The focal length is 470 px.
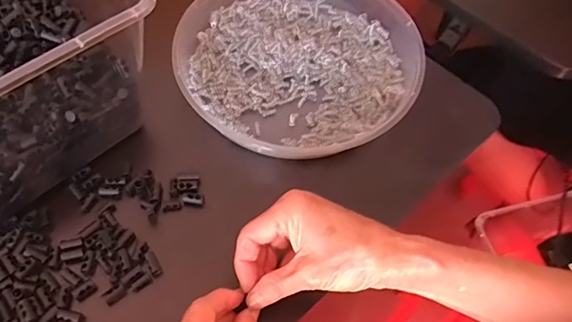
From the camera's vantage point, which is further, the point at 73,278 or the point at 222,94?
the point at 222,94

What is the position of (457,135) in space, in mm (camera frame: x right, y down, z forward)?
(158, -22, 472)

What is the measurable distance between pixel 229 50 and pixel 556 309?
36.0cm

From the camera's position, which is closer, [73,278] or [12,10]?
[73,278]

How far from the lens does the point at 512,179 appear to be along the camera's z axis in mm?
911

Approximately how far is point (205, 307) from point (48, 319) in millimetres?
137

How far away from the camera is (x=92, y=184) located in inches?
15.68

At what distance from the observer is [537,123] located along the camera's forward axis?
0.749 m

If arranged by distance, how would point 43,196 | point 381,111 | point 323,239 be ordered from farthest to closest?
point 381,111 > point 43,196 > point 323,239

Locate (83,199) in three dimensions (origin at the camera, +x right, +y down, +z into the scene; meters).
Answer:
(-0.177, 0.034, 0.393)

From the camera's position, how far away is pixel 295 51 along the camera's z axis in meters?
0.494

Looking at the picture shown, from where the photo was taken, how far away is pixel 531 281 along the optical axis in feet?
1.055

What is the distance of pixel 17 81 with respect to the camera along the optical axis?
0.927 ft

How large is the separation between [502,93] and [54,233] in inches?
25.49

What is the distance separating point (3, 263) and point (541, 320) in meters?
0.398

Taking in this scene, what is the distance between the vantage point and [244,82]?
0.475 m

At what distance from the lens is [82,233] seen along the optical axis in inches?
14.73

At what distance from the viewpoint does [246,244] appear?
0.324 m

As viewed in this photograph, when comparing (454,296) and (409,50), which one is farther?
(409,50)

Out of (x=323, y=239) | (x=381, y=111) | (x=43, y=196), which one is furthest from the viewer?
(x=381, y=111)

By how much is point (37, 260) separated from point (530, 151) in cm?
79.4

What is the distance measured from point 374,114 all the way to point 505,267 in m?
0.192

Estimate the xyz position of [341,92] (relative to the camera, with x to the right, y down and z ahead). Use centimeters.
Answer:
(5.1, -6.5, 47.7)
